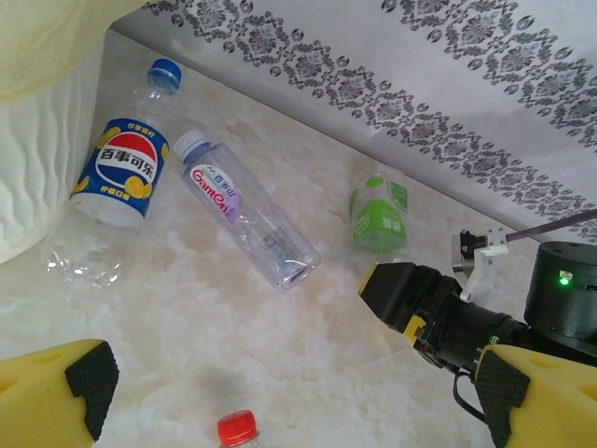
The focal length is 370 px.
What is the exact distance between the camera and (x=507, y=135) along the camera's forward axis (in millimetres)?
478

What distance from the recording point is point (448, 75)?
411 mm

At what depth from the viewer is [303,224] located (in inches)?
16.99

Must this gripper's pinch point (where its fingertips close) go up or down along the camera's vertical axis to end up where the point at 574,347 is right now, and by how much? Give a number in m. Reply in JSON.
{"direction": "down", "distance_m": 0.044}

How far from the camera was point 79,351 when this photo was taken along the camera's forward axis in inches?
3.24

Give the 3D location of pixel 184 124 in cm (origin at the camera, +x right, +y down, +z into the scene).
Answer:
(-11.9, -11.3, 40.4)

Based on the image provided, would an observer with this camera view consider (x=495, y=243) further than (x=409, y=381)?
No

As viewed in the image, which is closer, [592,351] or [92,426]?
[92,426]

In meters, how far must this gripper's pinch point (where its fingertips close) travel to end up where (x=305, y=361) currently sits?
0.298

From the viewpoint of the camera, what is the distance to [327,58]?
413mm

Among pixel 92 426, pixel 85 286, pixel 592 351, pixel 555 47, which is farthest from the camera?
pixel 555 47

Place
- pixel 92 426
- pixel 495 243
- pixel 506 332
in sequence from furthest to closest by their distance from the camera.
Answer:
pixel 495 243 → pixel 506 332 → pixel 92 426

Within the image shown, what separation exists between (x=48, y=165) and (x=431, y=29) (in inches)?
14.28

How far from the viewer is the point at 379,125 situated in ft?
1.617

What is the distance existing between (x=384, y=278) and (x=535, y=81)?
286 mm

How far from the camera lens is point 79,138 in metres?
0.228

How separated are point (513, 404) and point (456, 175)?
0.537 m

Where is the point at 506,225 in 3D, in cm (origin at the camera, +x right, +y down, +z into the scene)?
(37.1, -0.3, 63.3)

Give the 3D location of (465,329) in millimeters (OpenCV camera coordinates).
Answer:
(140, 82, 294)

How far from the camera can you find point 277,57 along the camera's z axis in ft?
1.384

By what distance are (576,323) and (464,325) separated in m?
0.078

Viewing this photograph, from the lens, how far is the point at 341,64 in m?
0.418

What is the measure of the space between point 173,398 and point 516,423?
290mm

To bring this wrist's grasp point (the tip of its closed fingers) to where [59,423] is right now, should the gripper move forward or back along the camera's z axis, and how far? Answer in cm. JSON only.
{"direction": "back", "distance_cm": 2.0}

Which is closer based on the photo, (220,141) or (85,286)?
(85,286)

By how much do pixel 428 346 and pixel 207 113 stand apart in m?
0.336

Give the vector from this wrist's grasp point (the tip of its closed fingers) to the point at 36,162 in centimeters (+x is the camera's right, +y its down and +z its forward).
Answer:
(-13.5, -6.8, 9.7)
